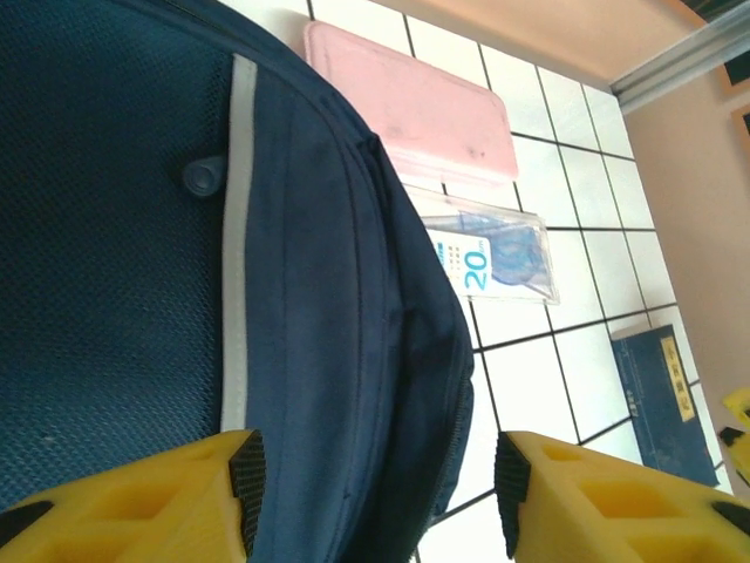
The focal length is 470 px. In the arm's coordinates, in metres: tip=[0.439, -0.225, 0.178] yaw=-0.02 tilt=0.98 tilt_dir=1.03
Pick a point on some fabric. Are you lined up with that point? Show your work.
Fabric: at (176, 258)
Spot straight below the gripper: (223, 450)
Offset right in the picture ≈ -0.026 m
Offset up in the picture ≈ 0.064 m
Picture right, in the arm's axes = (cos(yaw), sin(yaw)) = (cos(-0.02), sin(-0.02)) = (1.000, -0.020)
Picture up, in the arm's axes = (-sin(yaw), cos(yaw)) = (0.020, 1.000)
Move = offset right · picture right + offset up · picture up = -0.026 · (1.000, -0.020) + 0.064 · (0.020, 1.000) = (-0.025, 0.065) m
New position = tip + move = (0.439, -0.225) + (-0.025, 0.065) = (0.414, -0.160) m
Length of the move = √((-0.025)² + 0.065²) = 0.070 m
Lined up (within 0.02 m)? 0.070 ≥ 0.02, so no
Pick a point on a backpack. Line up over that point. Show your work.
Backpack: at (311, 282)
Spot straight below the gripper: (223, 450)
Offset right in the picture ≈ 0.029 m
Offset up in the picture ≈ 0.068 m
Picture right, in the arm's axes = (cos(yaw), sin(yaw)) = (cos(-0.02), sin(-0.02)) = (1.000, -0.020)
Picture up, in the arm's axes = (-sin(yaw), cos(yaw)) = (0.020, 1.000)
Move = offset right · picture right + offset up · picture up = 0.029 · (1.000, -0.020) + 0.068 · (0.020, 1.000) = (0.030, 0.067) m
New position = tip + move = (0.439, -0.225) + (0.030, 0.067) = (0.469, -0.158) m
Length of the move = √(0.030² + 0.067²) = 0.073 m
Lined up before moving (within 0.02 m)? 0.073 ≥ 0.02, so no
